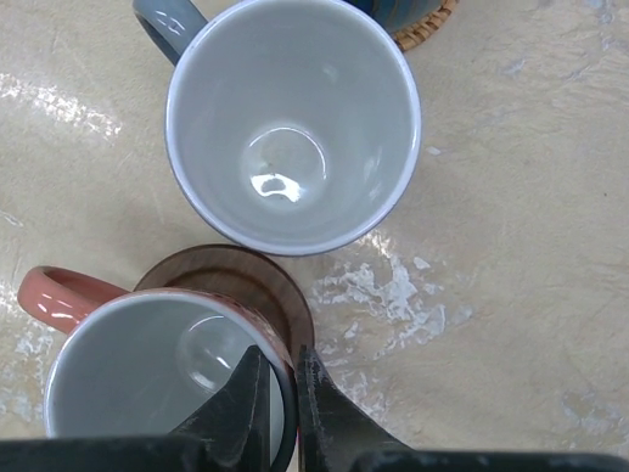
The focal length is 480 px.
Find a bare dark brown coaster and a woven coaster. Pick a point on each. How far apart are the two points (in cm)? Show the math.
Bare dark brown coaster: pixel (229, 270), depth ≈ 21.8 cm
Woven coaster: pixel (432, 18), depth ≈ 20.9 cm
Difference across the image ≈ 14.3 cm
Depth difference = 21.8 − 20.9 = 0.9 cm
Total distance = √(difference across the image² + depth difference²) = √(14.3² + 0.9²) = 14.3 cm
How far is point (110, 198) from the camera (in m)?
0.22
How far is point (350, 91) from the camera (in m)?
0.15
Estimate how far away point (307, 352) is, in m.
0.14
